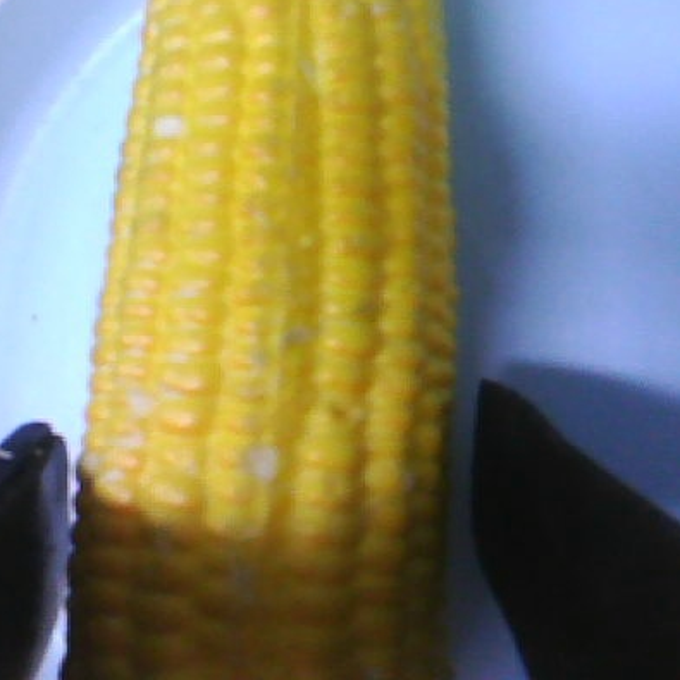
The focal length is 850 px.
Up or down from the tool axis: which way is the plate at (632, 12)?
up
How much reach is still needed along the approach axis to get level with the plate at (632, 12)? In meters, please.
around 0.045 m
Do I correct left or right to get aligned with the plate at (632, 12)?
right
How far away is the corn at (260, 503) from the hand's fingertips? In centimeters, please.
around 2.5 cm
